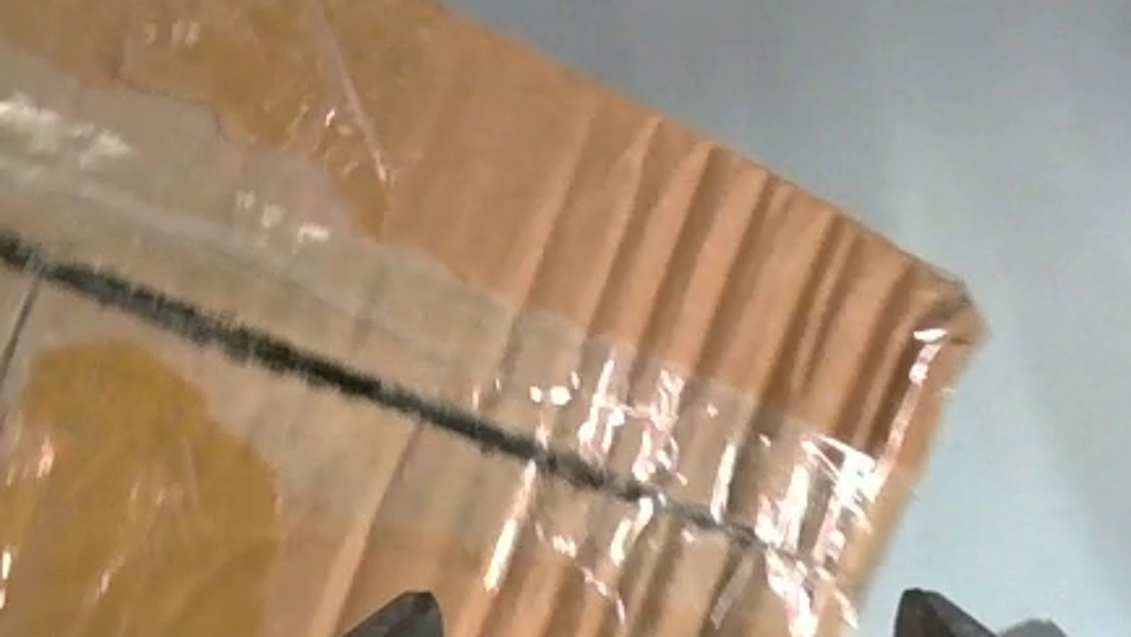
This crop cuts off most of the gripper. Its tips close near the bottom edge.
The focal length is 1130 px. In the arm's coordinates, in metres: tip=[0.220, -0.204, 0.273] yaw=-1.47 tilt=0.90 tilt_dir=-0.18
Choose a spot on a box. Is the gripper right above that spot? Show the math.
Box: at (168, 311)
Spot straight below the gripper: (565, 573)
Offset right in the picture ≈ -0.066 m
Offset up in the picture ≈ 0.045 m
Picture right, in the arm's axes = (cos(yaw), sin(yaw)) = (cos(-1.47), sin(-1.47)) = (0.101, -0.995)
Picture up, in the arm's axes = (-sin(yaw), cos(yaw)) = (0.995, 0.101)
Move = offset right × picture right + offset up × picture up = -0.066 × (0.101, -0.995) + 0.045 × (0.995, 0.101) = (0.038, 0.070) m
New position = tip + move = (0.220, -0.204) + (0.038, 0.070) = (0.258, -0.134) m
Distance to move = √(0.038² + 0.070²) = 0.080 m
Lined up (within 0.02 m)? 0.080 ≥ 0.02, so no
